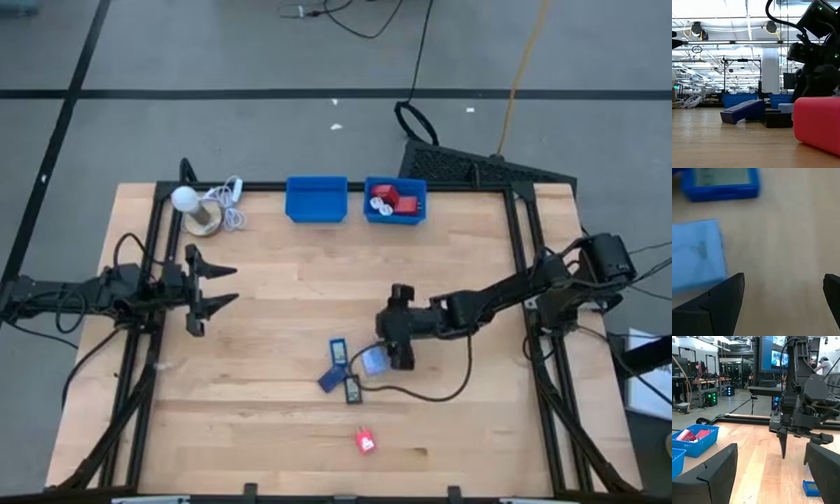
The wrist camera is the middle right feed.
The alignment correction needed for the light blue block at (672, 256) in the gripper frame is 0.071 m left and 0.020 m up.
